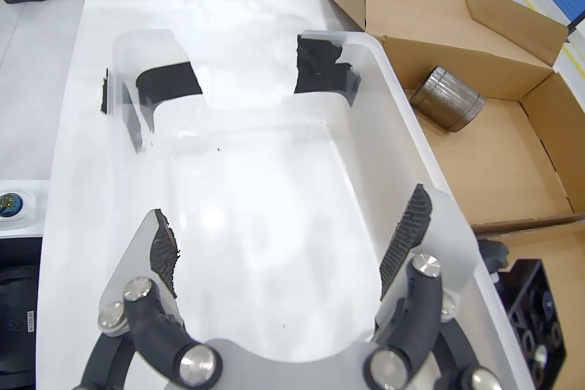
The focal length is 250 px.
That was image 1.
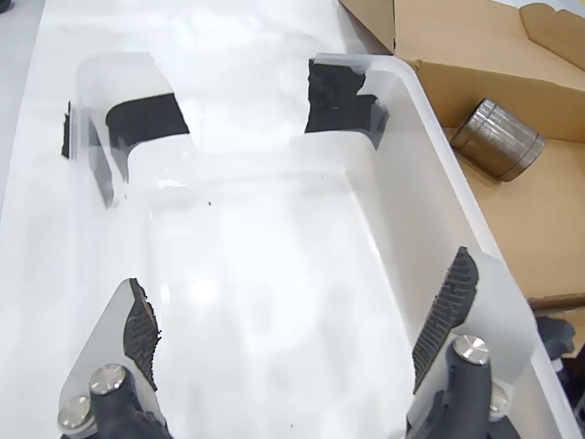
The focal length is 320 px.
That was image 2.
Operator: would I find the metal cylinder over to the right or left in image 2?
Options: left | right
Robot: right
